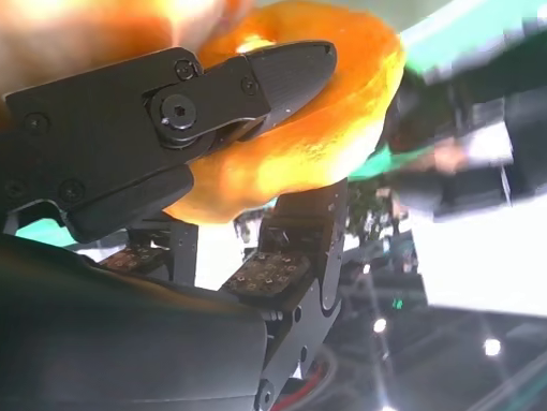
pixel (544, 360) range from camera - 3.49 metres.
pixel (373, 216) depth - 4.11 metres.
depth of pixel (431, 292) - 2.58 metres.
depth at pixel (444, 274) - 2.45 metres.
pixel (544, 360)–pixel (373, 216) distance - 1.86 metres.
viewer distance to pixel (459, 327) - 4.44 metres.
